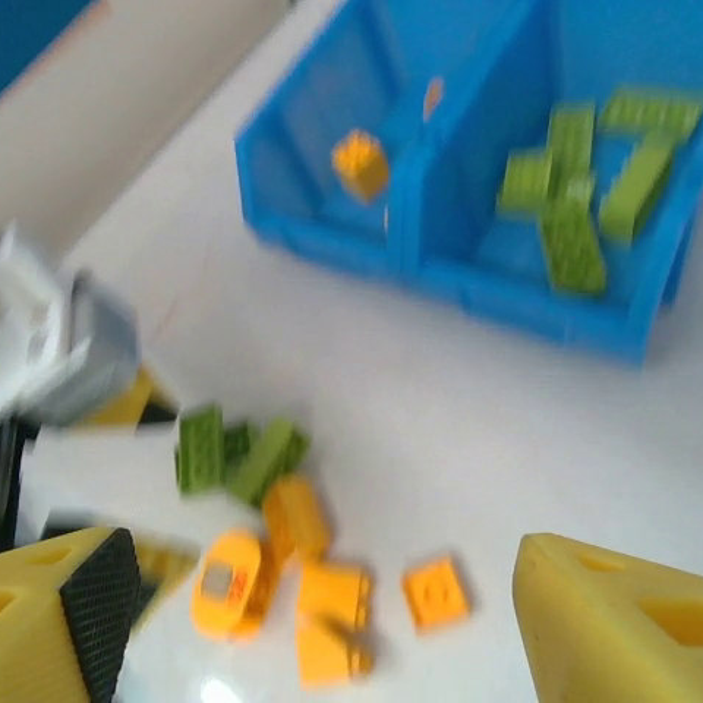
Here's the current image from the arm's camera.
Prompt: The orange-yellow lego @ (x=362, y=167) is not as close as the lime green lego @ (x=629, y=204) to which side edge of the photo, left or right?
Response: right

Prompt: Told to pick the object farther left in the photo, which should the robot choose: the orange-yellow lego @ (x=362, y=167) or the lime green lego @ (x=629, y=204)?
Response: the orange-yellow lego

